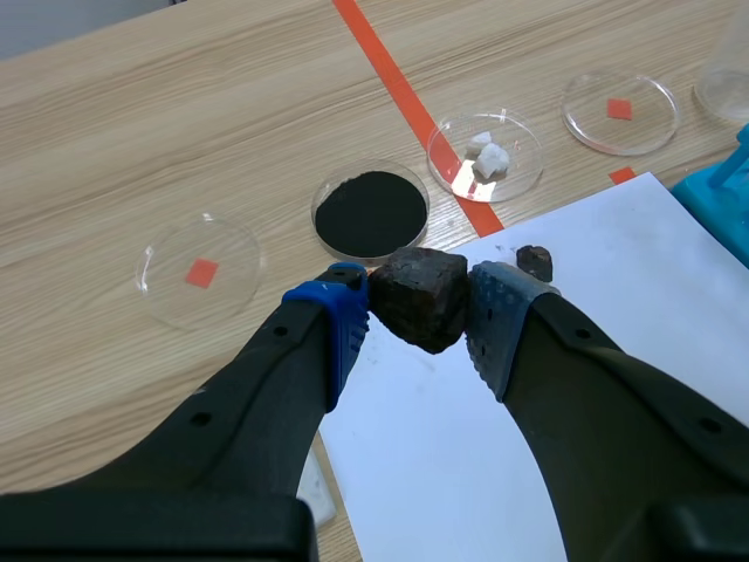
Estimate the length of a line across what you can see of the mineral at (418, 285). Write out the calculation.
True size ≈ 3.2 cm
Endpoints: (412, 344), (423, 249)
Size in the image = √((423 - 412)² + (344 - 249)²) = 96 px
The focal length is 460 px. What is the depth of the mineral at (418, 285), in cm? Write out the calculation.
Distance = focal length · true size / size in the image = 460 · 3.2 / 96 = 15.3 cm
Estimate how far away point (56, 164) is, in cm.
39.3
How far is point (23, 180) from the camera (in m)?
0.388
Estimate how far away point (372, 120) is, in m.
0.391
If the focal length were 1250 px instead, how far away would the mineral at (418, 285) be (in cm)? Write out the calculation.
Distance = focal length · true size / size in the image = 1250 · 3.2 / 96 = 41.7 cm
